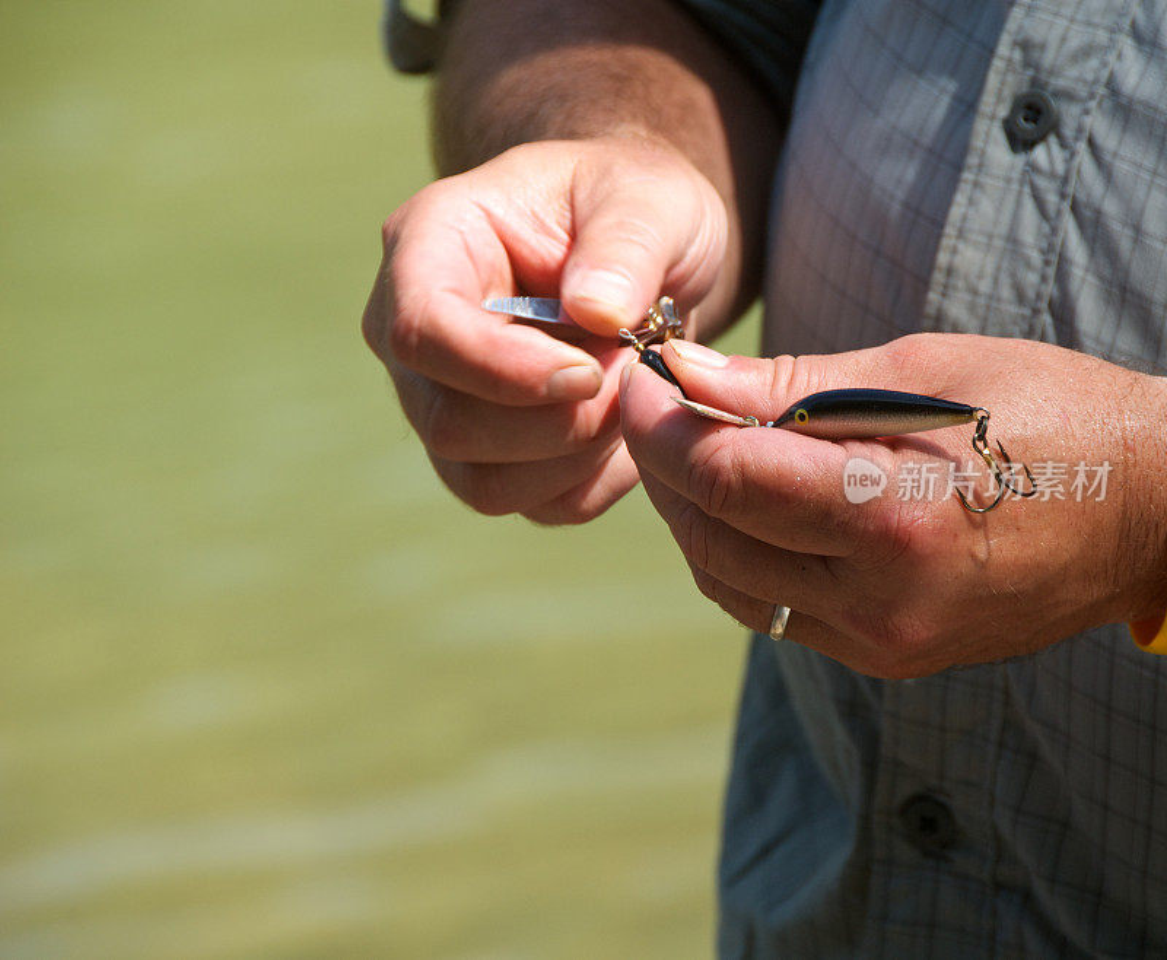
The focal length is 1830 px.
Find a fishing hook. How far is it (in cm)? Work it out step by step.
Pixel: (994, 467)
Edge pixels: (979, 407), (999, 504)
Span in the image = √((999 − 979)² + (504 − 407)²) = 99 px
True span ≈ 2.1 cm
Depth = focal length × true span ÷ span in the image = 1830 × 2.1 ÷ 99 = 38.8 cm
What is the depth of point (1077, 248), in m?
0.441
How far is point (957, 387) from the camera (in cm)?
40.5
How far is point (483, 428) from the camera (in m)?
0.475
